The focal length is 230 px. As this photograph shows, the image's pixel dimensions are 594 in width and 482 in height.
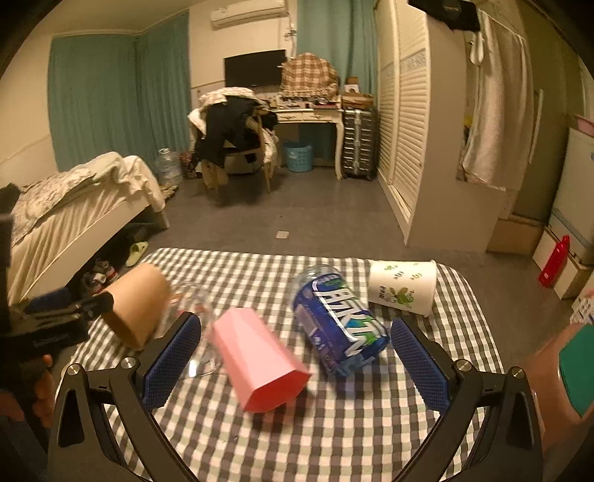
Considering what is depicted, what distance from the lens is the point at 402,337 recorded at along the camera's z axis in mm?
94

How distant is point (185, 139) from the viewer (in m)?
2.656

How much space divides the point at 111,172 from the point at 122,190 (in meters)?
0.144

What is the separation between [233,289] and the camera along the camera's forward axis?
31.4 centimetres

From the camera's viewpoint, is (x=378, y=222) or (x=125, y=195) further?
(x=378, y=222)

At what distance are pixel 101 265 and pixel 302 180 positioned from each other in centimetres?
185.9

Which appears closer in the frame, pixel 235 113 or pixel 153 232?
pixel 235 113

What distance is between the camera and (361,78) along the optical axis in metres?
1.867

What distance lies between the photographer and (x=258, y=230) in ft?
4.721

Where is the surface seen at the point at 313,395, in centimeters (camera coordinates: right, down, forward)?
(1.6, 14.4, 19.0)

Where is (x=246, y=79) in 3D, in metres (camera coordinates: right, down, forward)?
(-0.572, -1.914, 2.023)

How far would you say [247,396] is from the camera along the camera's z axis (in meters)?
0.148

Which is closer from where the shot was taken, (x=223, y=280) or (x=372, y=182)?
(x=223, y=280)

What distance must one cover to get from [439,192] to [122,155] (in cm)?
353.0

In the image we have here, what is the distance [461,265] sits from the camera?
3.527 ft

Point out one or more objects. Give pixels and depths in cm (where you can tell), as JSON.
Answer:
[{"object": "pink faceted plastic cup", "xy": [259, 365], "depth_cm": 16.3}, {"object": "blue-labelled plastic water bottle", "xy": [336, 320]}]

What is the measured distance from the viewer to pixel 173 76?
2.120 m

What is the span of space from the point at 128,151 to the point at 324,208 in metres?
2.889
